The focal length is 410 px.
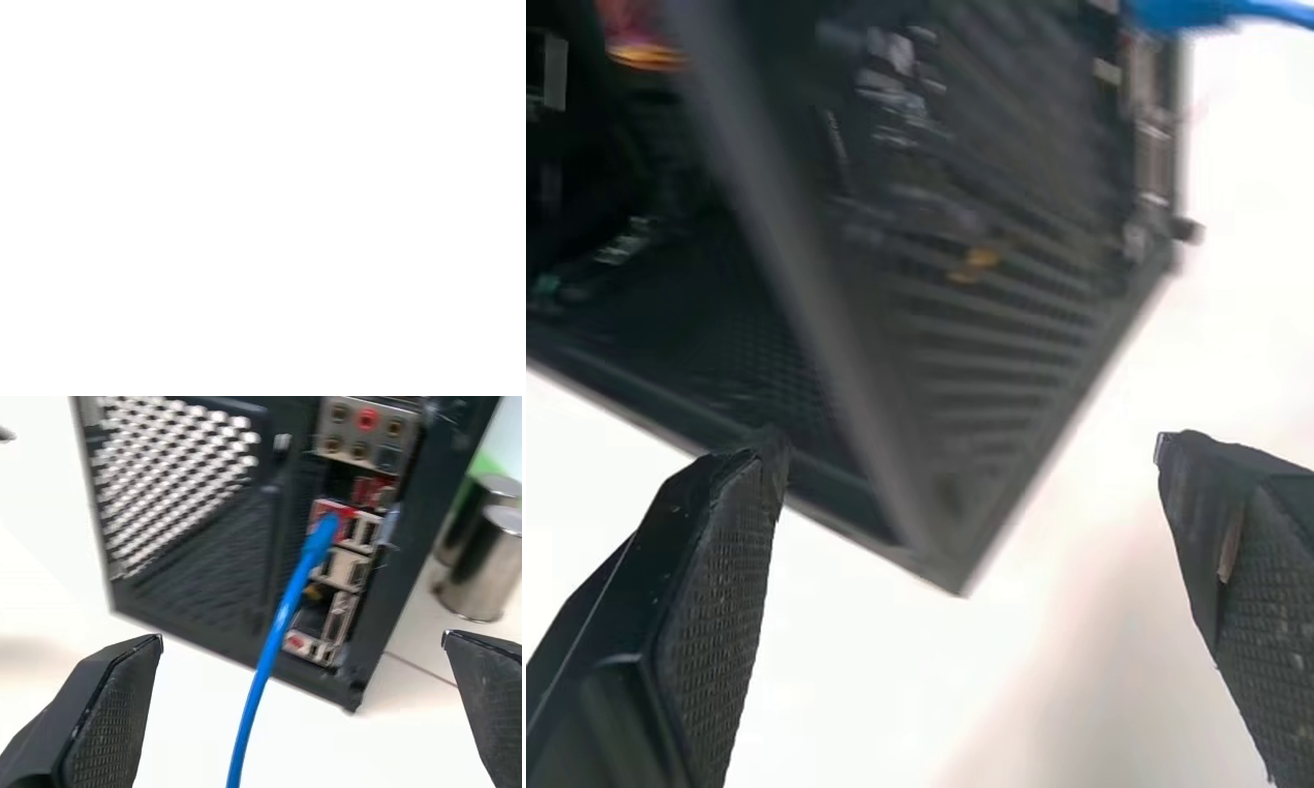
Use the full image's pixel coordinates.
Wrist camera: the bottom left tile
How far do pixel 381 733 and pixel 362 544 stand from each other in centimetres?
12.6

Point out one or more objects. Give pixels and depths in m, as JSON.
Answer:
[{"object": "port", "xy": [329, 518], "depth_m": 0.195}]

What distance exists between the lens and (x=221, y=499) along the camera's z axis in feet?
0.701

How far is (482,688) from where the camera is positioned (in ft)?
0.281

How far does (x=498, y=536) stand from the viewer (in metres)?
0.292

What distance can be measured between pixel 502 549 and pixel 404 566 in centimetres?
14.8

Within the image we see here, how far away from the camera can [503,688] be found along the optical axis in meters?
0.078

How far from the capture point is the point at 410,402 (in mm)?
160

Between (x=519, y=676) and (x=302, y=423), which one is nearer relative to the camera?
(x=519, y=676)

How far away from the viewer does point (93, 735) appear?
0.209 ft

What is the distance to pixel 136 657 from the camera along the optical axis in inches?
3.32

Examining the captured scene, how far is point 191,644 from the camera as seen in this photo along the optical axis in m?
0.292

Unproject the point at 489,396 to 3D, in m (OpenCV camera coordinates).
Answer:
(0.080, -0.068, 0.144)

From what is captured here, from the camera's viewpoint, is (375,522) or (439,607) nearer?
(375,522)

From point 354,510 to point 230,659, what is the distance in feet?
0.472

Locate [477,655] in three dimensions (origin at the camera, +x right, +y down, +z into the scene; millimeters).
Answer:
(47, 14, 87)

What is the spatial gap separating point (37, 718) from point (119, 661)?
0.72 inches

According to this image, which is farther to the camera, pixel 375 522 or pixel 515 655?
pixel 375 522
